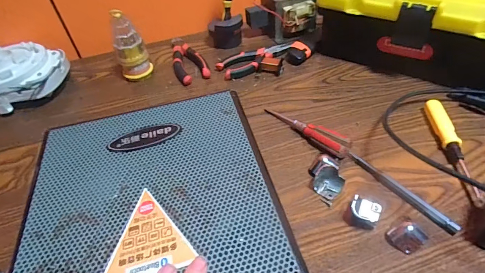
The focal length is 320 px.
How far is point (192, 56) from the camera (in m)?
0.56
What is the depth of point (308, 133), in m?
0.41
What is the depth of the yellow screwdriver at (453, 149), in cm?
39.2
